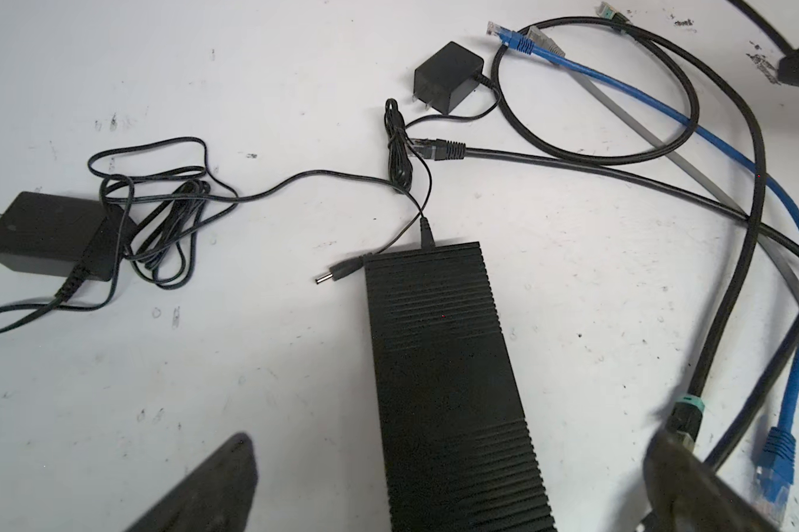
How far should the hand move laterally to line up with the power adapter near (51, 232)? -> 19.9 cm to the left.
What's the along-axis gap between the gripper tips and the power adapter near (51, 232)? -> About 11.9 cm.
